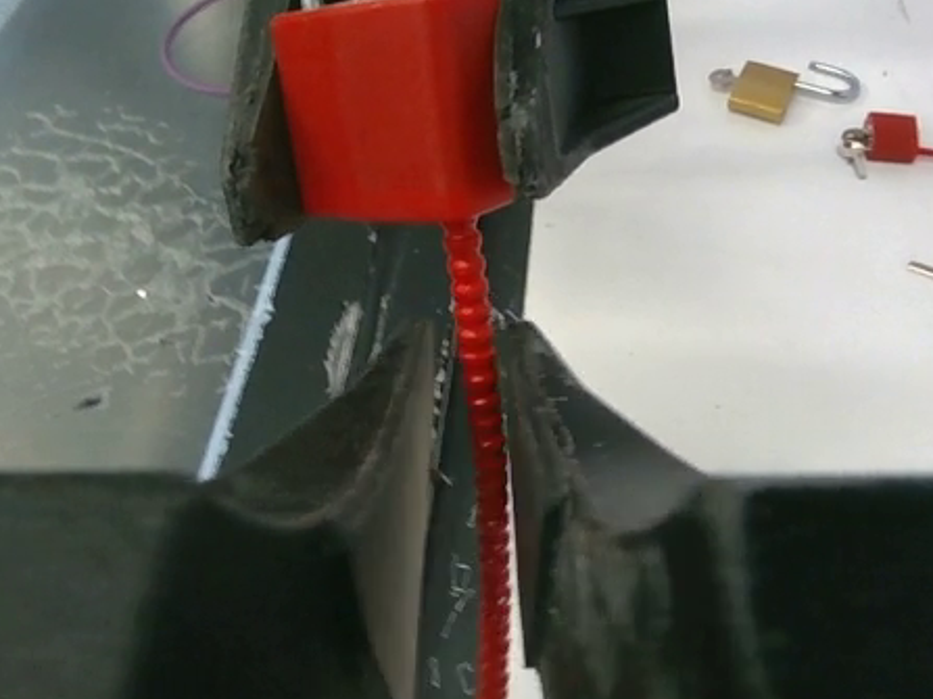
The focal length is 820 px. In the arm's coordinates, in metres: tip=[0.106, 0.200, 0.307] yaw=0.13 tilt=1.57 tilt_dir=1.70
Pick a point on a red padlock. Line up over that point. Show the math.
Red padlock: at (387, 74)
Spot straight below the gripper: (471, 340)
Error right in the picture ≈ -0.006 m
Error up in the picture ≈ 0.005 m
Picture right, in the arm's axes = (cos(yaw), sin(yaw)) = (cos(0.13), sin(0.13)) = (0.992, 0.130)
Picture up, in the arm's axes = (-sin(yaw), cos(yaw)) = (-0.130, 0.992)
Move = error right × picture right + error up × picture up = -0.006 × (0.992, 0.130) + 0.005 × (-0.130, 0.992) = (-0.007, 0.004) m
New position = tip + move = (0.106, 0.200) + (-0.007, 0.004) = (0.099, 0.204) m
Distance to move = √((-0.007)² + 0.004²) = 0.008 m
Lined up already (within 0.02 m)? 0.008 < 0.02, so yes
